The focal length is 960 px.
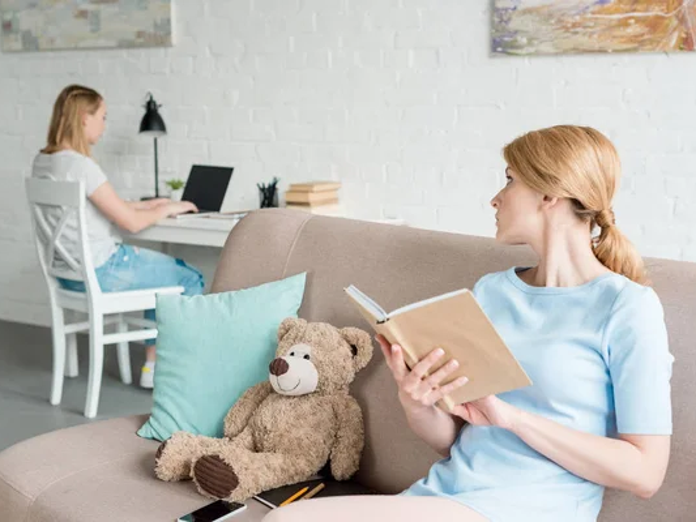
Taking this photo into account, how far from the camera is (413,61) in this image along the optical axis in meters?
3.66

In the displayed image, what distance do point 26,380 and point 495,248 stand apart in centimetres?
290

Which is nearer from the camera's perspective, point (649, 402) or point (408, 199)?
point (649, 402)

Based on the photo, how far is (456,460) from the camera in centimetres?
159

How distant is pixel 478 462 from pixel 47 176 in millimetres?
2789

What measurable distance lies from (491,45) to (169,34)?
1640 millimetres

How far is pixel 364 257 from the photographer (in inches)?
82.4

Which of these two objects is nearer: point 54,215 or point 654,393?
point 654,393

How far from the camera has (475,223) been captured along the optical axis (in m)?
3.60

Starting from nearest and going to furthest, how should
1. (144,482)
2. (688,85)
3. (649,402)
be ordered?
(649,402) < (144,482) < (688,85)

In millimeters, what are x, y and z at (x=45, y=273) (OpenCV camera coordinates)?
(-1219, 50, 3859)

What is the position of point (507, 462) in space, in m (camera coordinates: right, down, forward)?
(0.25, 0.32, 1.51)

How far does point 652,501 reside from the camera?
1.54 metres

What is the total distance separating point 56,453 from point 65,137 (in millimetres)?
2082

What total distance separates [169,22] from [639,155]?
7.38 ft

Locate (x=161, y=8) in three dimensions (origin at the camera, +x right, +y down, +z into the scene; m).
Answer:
(-0.85, -1.15, 4.38)

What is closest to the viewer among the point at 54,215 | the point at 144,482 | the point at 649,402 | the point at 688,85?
the point at 649,402

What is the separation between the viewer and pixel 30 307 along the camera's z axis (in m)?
5.22

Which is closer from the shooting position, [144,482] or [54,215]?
[144,482]

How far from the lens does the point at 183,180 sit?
14.5ft

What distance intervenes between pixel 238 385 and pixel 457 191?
69.5 inches

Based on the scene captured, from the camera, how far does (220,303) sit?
2.16m

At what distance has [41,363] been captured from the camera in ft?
14.7
